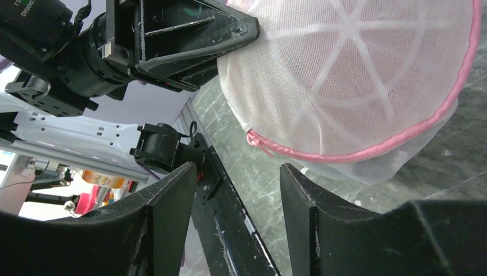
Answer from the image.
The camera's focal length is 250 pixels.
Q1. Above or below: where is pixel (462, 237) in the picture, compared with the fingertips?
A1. Below

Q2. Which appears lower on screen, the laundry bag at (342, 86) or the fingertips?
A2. The fingertips

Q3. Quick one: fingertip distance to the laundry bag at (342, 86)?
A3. Approx. 0.077 metres

